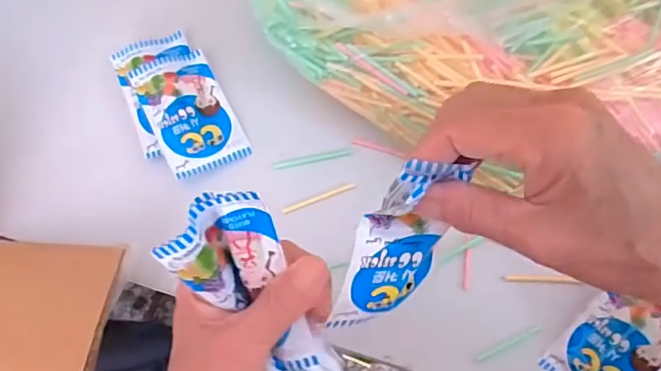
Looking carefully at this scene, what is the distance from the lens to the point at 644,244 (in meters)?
0.20

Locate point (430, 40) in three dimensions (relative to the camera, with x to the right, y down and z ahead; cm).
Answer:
(7.4, -10.7, 40.0)

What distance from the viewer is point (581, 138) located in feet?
0.64

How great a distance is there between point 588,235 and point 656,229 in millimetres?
22

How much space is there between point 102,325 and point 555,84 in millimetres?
352

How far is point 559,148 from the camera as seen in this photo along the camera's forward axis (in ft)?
0.64

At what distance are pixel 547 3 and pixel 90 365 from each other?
16.03 inches

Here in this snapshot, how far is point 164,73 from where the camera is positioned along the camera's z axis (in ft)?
1.47

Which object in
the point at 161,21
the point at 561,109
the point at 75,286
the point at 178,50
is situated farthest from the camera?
the point at 161,21

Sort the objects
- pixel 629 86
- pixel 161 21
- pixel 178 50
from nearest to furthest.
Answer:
pixel 629 86 → pixel 178 50 → pixel 161 21

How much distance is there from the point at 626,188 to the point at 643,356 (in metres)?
0.24

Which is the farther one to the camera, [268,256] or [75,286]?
[75,286]

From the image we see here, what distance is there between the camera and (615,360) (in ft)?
1.24

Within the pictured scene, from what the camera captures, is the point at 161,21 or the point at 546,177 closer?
the point at 546,177

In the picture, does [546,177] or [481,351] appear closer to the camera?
[546,177]

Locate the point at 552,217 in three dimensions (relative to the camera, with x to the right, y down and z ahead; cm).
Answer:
(8.5, 1.2, 20.8)

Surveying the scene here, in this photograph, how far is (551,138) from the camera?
19.7 centimetres

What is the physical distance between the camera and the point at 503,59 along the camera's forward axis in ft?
1.32

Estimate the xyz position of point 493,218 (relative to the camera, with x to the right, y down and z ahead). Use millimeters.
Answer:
(66, 13, 222)

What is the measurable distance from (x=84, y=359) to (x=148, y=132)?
0.19m

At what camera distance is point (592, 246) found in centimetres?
20.3

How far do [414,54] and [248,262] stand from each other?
0.719 ft

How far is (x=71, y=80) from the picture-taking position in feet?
3.26
